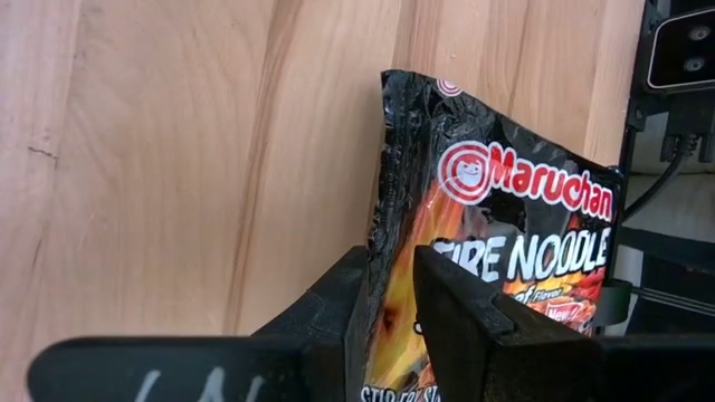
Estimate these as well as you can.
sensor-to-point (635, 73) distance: 22.9cm.
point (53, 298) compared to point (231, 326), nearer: Point (53, 298).
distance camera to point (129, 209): 9.7cm.
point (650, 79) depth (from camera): 21.9cm.
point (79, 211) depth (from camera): 9.2cm.
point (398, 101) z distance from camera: 12.0cm.
